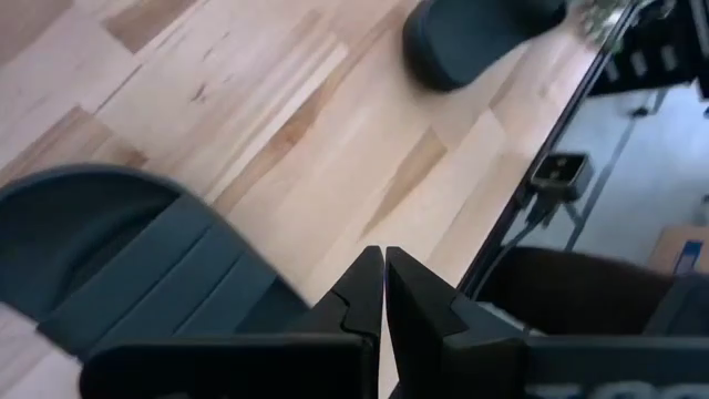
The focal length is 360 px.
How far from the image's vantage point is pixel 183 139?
22.0 cm

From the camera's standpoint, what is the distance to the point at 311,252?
0.273 meters

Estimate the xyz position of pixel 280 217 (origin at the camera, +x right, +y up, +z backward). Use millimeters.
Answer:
(-54, -11, -257)

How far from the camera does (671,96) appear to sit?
2.550 metres

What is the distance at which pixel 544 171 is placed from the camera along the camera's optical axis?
381 mm

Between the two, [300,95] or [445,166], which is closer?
[300,95]

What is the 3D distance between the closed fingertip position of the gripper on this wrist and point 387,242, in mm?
200

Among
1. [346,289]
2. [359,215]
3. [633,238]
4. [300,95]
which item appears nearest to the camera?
[346,289]

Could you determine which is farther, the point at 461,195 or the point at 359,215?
the point at 461,195

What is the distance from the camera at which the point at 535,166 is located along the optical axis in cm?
39.4

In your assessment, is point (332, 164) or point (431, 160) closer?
point (332, 164)

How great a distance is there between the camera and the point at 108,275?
0.164 meters

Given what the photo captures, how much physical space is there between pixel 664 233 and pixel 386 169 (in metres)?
3.220

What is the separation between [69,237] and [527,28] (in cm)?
37.3

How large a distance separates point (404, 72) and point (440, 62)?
35mm

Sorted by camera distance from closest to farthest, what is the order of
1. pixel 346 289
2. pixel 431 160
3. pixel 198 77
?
pixel 346 289
pixel 198 77
pixel 431 160

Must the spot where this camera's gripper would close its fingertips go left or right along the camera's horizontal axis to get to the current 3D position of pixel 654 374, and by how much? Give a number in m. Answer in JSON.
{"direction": "right", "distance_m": 0.020}

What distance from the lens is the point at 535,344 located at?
35 mm

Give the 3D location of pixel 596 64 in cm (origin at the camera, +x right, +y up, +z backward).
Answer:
(30.6, 17.6, -45.3)

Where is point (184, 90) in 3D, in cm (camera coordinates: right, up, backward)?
(-10.5, 6.9, -21.8)

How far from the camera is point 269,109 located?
0.246 meters

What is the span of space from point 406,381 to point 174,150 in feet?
0.652

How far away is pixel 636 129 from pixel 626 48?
7.105 ft

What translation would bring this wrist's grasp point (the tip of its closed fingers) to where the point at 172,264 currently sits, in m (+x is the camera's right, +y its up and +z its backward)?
(-0.101, -0.011, -0.065)

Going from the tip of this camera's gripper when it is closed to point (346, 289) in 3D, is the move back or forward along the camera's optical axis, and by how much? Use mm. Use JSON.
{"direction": "back", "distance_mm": 35}

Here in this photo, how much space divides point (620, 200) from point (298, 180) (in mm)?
2674

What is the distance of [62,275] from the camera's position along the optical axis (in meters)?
0.180
